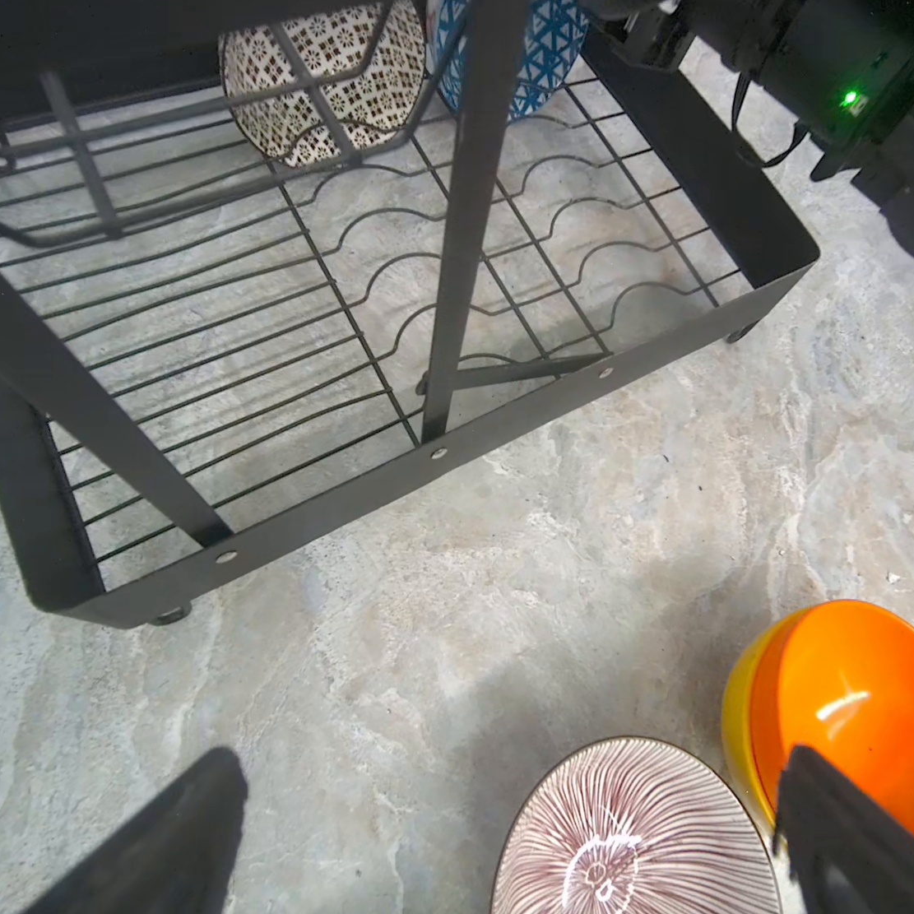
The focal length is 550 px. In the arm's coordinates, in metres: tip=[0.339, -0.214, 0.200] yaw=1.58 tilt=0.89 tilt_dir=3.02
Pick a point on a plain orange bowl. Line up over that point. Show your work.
Plain orange bowl: pixel (856, 691)
Where the gripper would land: (443, 738)
Offset right in the picture ≈ 0.189 m
Offset up in the picture ≈ 0.017 m
Picture right, in the arm's axes = (cos(yaw), sin(yaw)) = (cos(1.58), sin(1.58)) = (-0.009, 1.000)
Picture up, in the arm's axes = (-sin(yaw), cos(yaw)) = (-1.000, -0.009)
Move = offset right × picture right + offset up × picture up = 0.189 × (-0.009, 1.000) + 0.017 × (-1.000, -0.009) = (-0.019, 0.189) m
New position = tip + move = (0.339, -0.214) + (-0.019, 0.189) = (0.320, -0.025) m
Length of the move = √((-0.019)² + 0.189²) = 0.190 m
Lined up to begin with (within 0.02 m)? 0.190 ≥ 0.02, so no
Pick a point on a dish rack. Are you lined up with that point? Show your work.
Dish rack: pixel (248, 341)
Where the gripper would land: (443, 738)
Offset right in the picture ≈ -0.118 m
Offset up in the picture ≈ 0.191 m
Picture right, in the arm's axes = (cos(yaw), sin(yaw)) = (cos(1.58), sin(1.58)) = (-0.009, 1.000)
Picture up, in the arm's axes = (-sin(yaw), cos(yaw)) = (-1.000, -0.009)
Move = offset right × picture right + offset up × picture up = -0.118 × (-0.009, 1.000) + 0.191 × (-1.000, -0.009) = (-0.190, -0.120) m
New position = tip + move = (0.339, -0.214) + (-0.190, -0.120) = (0.149, -0.334) m
Length of the move = √((-0.190)² + (-0.120)²) = 0.225 m
Lined up (within 0.02 m)? 0.225 ≥ 0.02, so no
